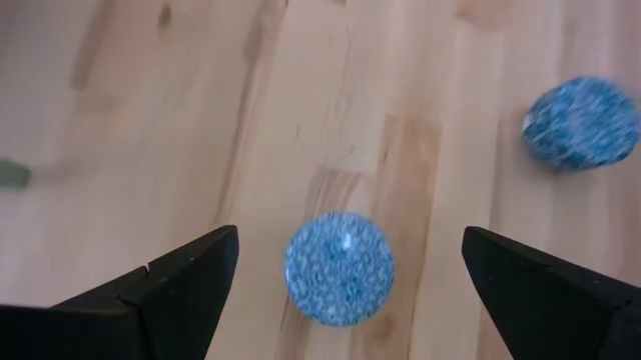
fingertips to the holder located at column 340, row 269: 7.7 cm
